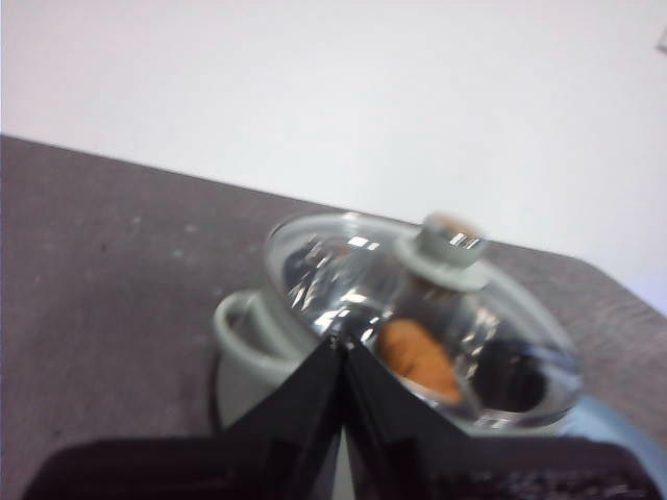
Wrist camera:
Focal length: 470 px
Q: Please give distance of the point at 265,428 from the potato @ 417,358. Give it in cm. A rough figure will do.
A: around 26 cm
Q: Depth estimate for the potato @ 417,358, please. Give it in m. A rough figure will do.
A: around 0.33 m
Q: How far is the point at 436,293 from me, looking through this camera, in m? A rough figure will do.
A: around 0.34 m
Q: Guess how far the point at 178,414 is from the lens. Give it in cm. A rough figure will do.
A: around 35 cm
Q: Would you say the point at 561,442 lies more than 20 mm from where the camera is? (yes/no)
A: yes
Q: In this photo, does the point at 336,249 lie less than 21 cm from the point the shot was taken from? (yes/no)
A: no
